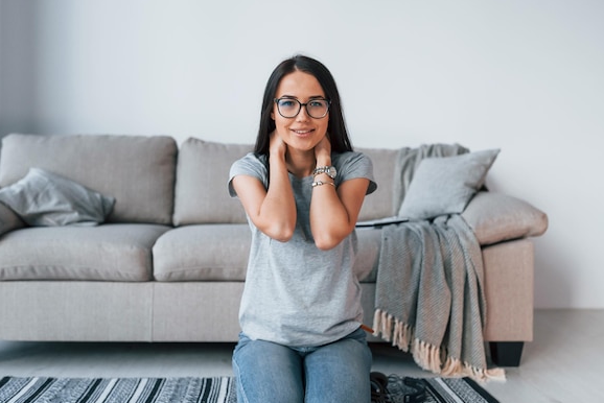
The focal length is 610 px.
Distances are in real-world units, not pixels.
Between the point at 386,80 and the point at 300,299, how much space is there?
7.33 feet

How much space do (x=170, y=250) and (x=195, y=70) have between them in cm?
139

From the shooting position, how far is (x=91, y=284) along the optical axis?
7.50ft

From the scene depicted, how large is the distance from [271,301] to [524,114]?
2.50 m

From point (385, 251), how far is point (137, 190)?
4.26ft

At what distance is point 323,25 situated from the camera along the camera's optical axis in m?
3.35

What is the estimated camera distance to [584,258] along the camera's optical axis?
345cm

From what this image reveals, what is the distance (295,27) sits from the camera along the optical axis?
334 cm

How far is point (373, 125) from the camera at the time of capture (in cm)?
340

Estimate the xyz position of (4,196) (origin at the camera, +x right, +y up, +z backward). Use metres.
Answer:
(-1.22, 0.02, -2.48)

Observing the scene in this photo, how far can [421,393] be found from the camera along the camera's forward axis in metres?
1.97

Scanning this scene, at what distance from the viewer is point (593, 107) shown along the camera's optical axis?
135 inches

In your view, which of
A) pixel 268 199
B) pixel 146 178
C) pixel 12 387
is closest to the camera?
pixel 268 199

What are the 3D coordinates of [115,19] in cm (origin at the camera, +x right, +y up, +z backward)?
(-101, 99, -329)

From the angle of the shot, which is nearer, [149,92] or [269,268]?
[269,268]

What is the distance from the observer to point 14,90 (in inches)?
131

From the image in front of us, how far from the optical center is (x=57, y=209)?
2.58 m

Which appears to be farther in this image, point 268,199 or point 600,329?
point 600,329

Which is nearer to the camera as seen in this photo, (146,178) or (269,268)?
(269,268)

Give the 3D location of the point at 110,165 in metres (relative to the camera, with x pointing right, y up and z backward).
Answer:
(-0.93, 0.17, -2.94)

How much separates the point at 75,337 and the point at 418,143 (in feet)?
6.76

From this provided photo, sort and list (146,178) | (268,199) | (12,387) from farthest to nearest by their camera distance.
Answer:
1. (146,178)
2. (12,387)
3. (268,199)

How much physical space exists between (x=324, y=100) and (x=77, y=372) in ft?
4.77
